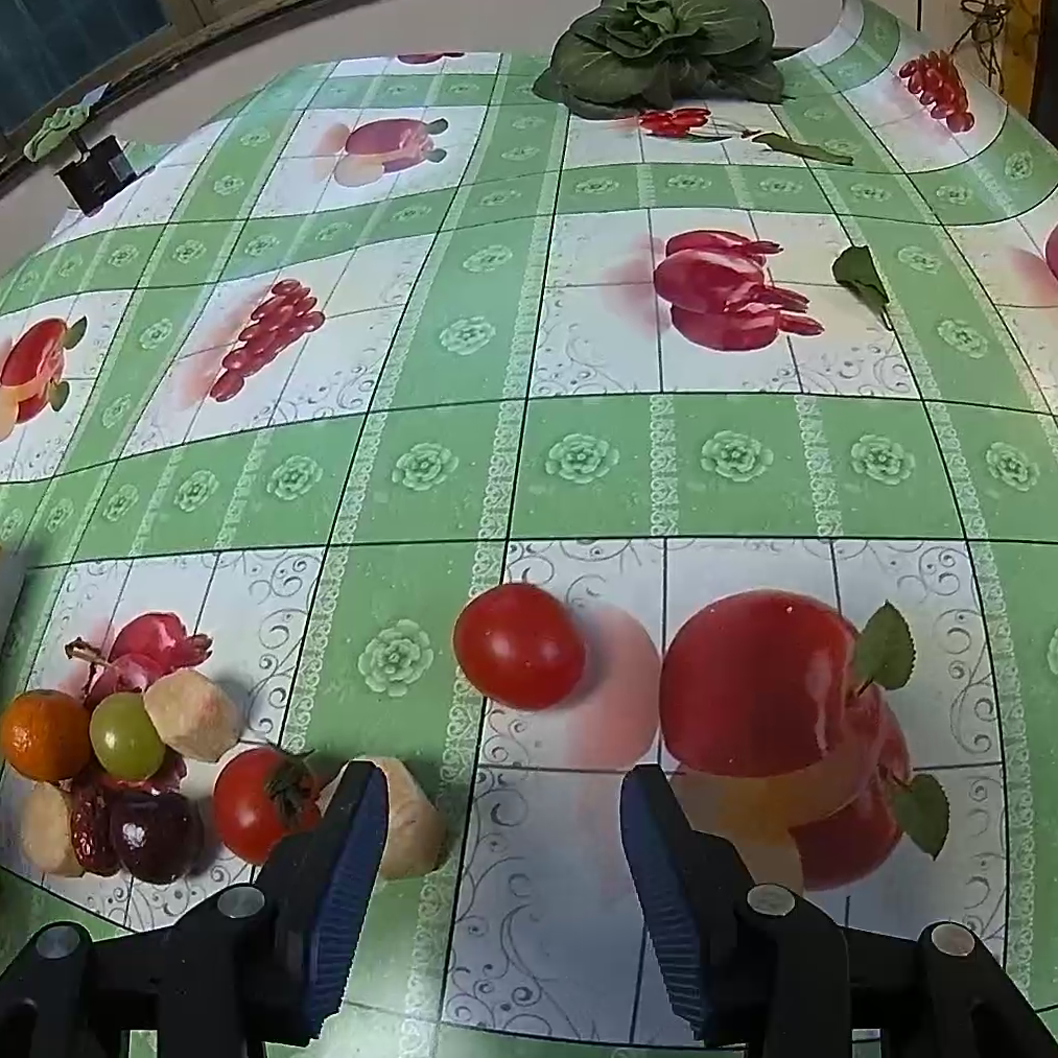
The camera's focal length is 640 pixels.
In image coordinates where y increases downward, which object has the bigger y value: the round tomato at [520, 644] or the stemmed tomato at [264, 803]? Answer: the stemmed tomato
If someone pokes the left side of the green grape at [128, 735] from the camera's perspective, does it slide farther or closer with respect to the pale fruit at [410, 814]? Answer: closer
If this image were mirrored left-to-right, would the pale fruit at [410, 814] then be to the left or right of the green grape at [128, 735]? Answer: left
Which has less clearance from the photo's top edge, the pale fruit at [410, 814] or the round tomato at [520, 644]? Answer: the round tomato
